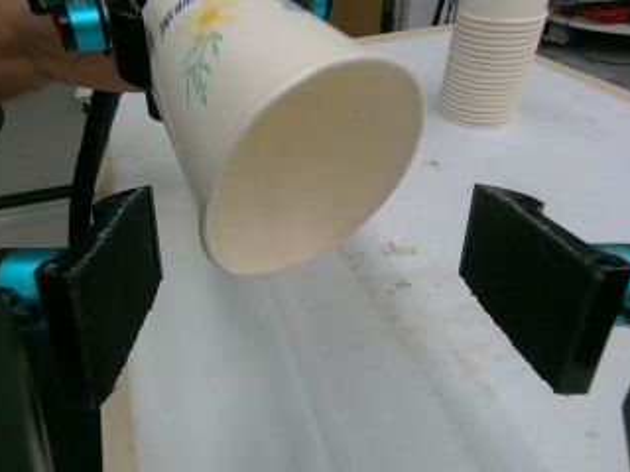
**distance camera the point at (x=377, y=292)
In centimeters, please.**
25.9 cm.

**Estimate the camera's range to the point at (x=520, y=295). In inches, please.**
3.6 in.

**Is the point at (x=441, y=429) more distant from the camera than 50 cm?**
No.

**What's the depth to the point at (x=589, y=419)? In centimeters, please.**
20.3 cm.

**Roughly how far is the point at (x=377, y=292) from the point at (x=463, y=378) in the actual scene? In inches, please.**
2.6 in.

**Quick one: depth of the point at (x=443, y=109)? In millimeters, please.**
431 mm.

